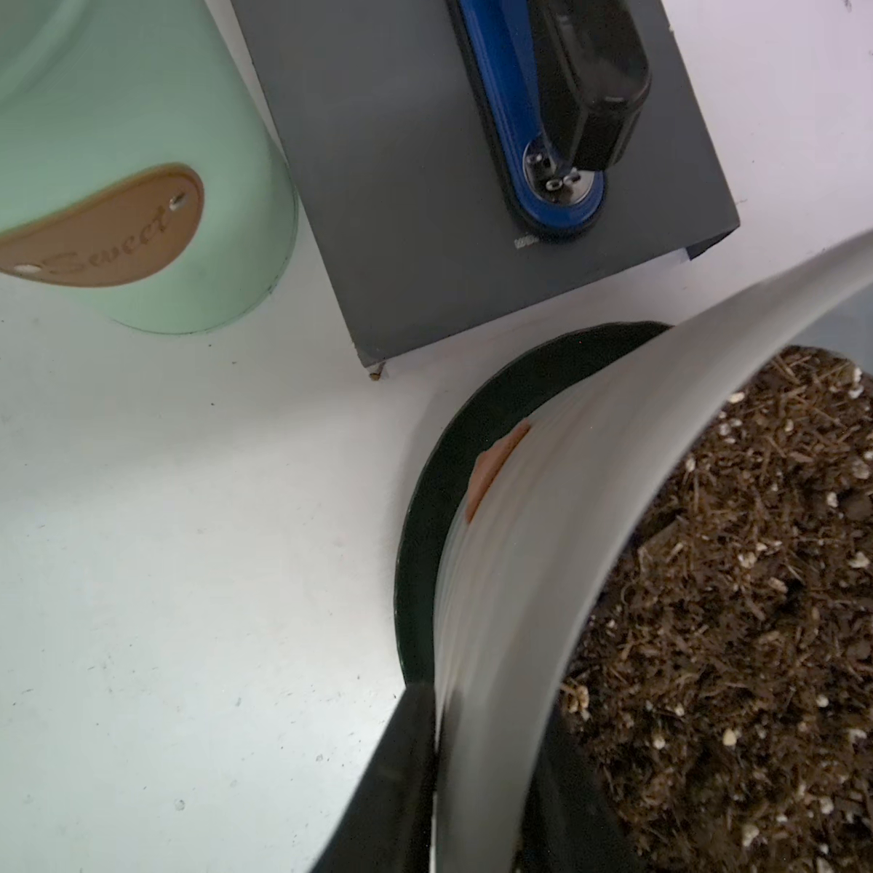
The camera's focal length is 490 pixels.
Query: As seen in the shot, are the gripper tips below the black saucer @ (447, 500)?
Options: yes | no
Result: yes
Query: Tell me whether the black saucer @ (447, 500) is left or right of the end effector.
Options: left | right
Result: left
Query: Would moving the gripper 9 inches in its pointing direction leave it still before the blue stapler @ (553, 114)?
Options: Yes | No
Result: No
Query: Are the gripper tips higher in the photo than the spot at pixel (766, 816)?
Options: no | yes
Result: yes
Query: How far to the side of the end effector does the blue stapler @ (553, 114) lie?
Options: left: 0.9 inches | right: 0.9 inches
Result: right: 0.9 inches
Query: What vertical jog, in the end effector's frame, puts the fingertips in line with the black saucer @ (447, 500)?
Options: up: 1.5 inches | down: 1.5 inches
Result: down: 1.5 inches
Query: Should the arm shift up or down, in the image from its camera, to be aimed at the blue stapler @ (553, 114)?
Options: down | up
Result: up
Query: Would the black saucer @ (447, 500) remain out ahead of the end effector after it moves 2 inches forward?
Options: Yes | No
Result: Yes
